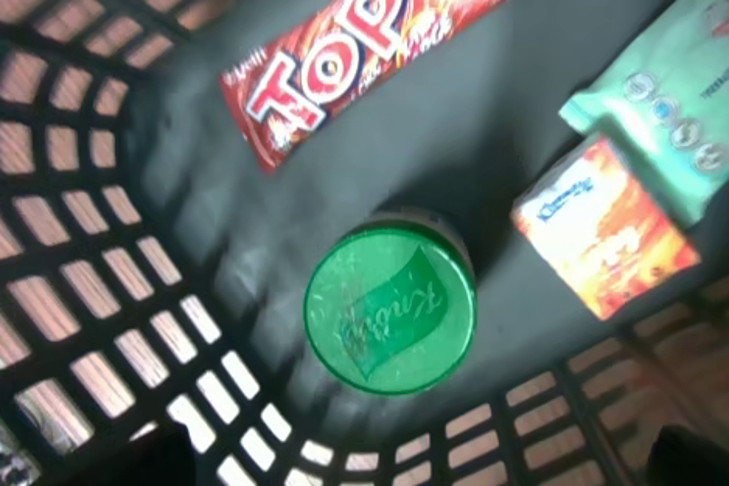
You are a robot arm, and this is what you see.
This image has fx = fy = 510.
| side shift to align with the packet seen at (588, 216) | Right: 78 millimetres. |
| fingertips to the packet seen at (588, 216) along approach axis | 145 millimetres. |
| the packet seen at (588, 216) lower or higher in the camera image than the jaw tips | Higher. |
